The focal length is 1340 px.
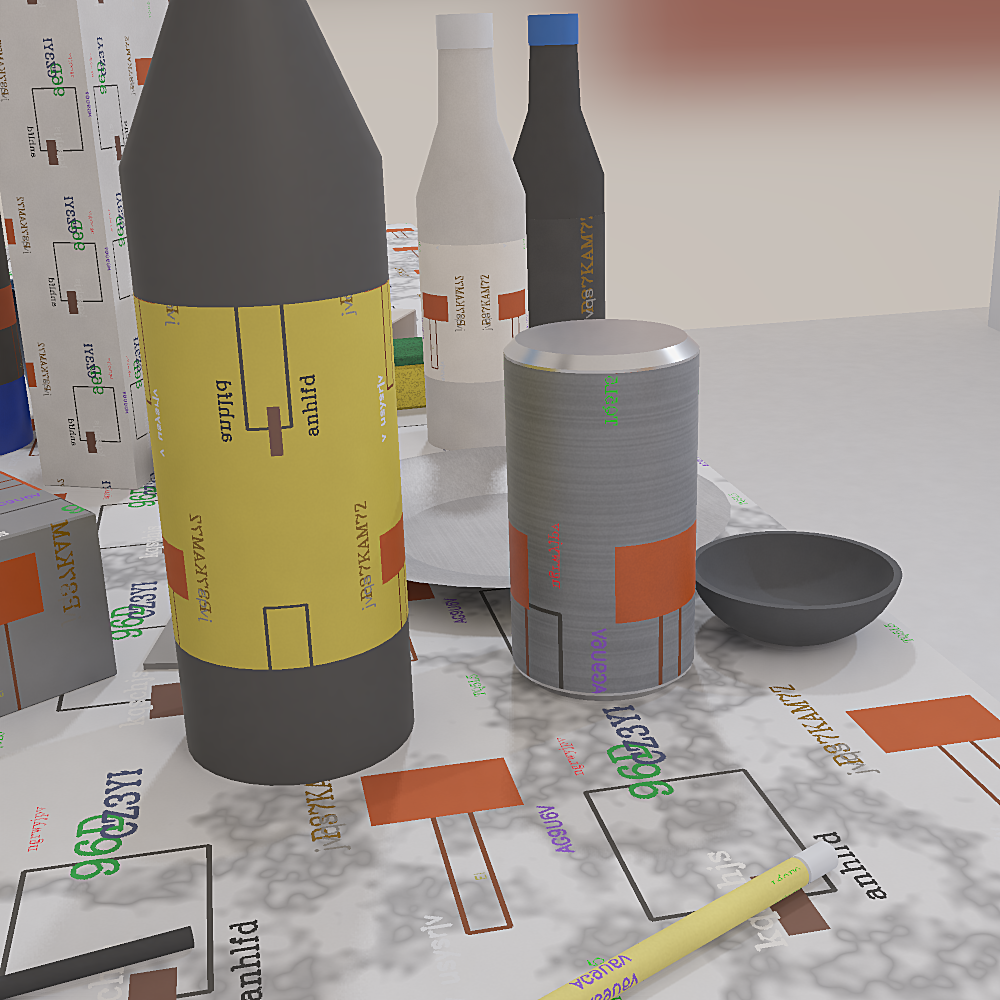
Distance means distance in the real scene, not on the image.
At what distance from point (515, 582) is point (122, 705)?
0.145 metres

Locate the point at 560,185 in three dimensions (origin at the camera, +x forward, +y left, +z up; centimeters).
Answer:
(79.7, -3.6, 18.7)

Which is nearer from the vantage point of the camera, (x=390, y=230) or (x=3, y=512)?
(x=3, y=512)

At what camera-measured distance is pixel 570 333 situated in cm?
45.7

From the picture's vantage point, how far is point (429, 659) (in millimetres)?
499

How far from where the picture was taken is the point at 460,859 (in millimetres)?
376

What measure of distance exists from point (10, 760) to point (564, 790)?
18.2 cm

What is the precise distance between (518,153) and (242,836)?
52.7cm

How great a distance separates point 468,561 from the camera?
58.1 centimetres

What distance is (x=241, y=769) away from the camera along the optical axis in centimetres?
41.8

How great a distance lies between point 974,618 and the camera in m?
2.699

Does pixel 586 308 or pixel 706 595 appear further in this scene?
pixel 586 308

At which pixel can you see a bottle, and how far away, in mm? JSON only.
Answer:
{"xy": [560, 182], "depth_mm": 796}

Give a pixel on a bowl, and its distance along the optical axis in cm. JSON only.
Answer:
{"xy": [796, 582], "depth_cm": 53.8}

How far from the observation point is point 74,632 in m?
0.478

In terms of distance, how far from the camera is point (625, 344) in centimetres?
43.8

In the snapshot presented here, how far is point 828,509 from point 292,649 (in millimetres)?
3068

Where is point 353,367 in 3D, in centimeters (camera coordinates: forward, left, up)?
(38.7, 4.2, 3.8)

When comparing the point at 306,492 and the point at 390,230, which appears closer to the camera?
the point at 306,492
